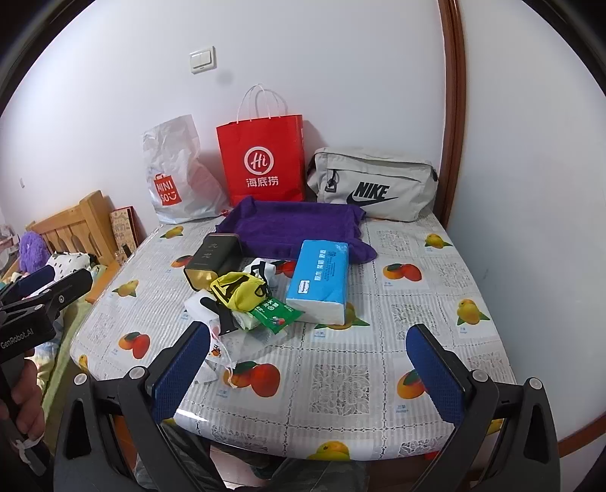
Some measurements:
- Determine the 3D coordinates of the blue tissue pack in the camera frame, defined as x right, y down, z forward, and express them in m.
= (0.017, 0.041, 0.358)
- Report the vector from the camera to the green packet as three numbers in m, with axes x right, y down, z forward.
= (-0.048, 0.084, 0.330)
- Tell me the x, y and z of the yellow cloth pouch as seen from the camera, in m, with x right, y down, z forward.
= (-0.098, 0.050, 0.332)
